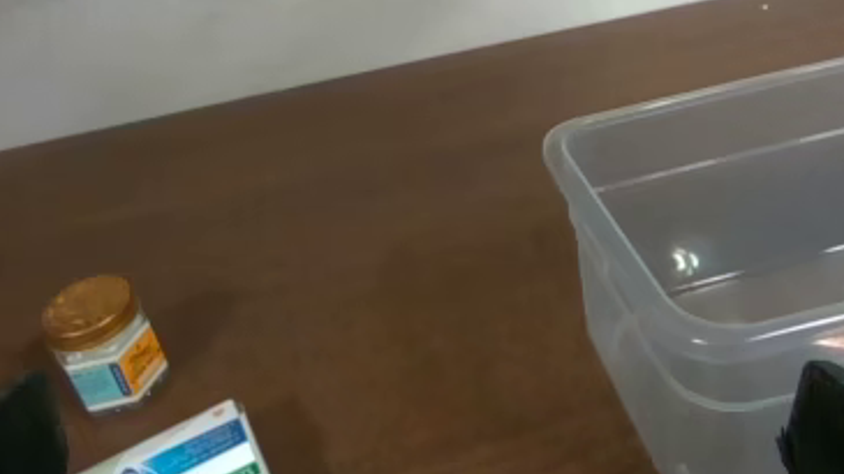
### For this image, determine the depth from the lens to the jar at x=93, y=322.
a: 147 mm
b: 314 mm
b

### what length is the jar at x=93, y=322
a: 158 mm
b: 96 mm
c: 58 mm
c

